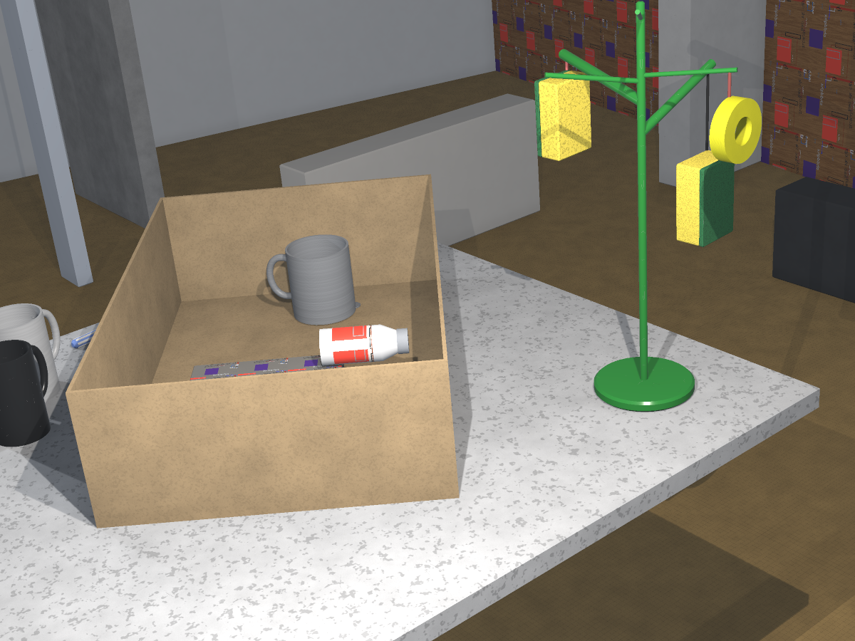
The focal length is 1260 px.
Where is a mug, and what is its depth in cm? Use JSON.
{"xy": [317, 279], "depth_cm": 177.5}
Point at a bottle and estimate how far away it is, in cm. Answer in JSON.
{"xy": [361, 344], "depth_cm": 147.1}
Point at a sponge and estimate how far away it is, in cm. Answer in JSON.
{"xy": [562, 116], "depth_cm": 150.7}
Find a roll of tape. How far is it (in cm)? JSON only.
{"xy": [726, 125], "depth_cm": 134.1}
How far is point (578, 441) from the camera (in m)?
1.472
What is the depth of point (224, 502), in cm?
137.9
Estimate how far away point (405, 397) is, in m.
1.329
